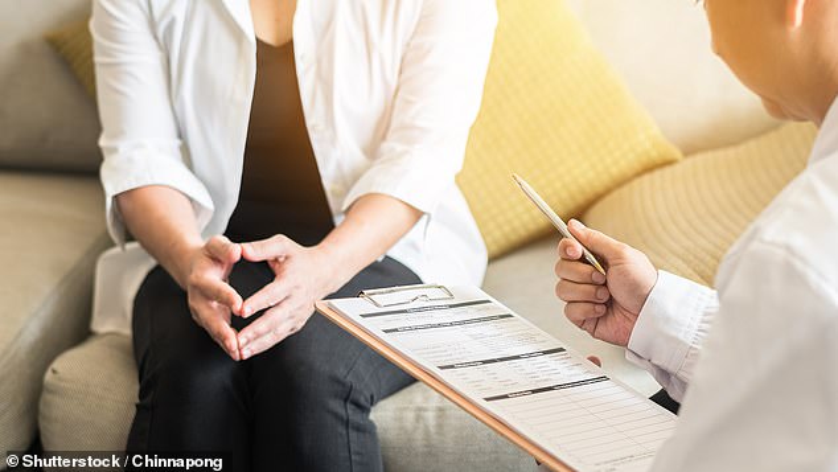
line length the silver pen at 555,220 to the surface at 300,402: 0.38m.
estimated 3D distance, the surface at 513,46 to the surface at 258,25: 0.43m.
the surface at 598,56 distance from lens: 2.32m.
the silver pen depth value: 1.56m.
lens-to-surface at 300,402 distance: 1.76m.
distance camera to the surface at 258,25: 2.02m.
